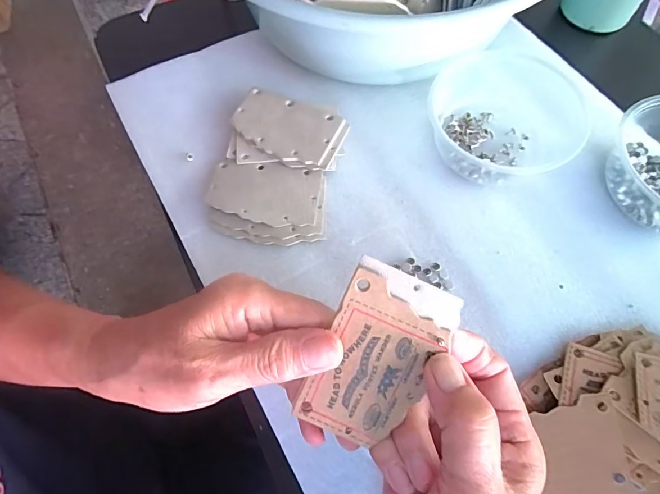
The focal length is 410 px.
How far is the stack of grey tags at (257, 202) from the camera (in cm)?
30.9
